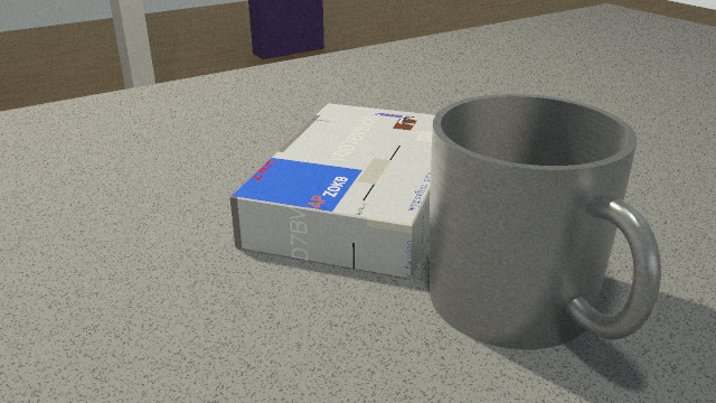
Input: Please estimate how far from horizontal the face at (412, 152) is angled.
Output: 0 deg
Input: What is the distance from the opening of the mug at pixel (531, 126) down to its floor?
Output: 9.1 centimetres
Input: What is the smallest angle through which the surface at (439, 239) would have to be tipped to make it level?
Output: 88 deg
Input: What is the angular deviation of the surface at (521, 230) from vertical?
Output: 1 deg
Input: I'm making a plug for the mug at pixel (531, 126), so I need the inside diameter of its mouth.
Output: 8.2 centimetres
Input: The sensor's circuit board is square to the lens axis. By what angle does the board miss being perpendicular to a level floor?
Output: 29 deg
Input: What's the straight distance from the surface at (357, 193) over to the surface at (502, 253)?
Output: 11.3 centimetres
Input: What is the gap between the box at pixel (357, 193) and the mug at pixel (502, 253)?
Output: 1.0 centimetres
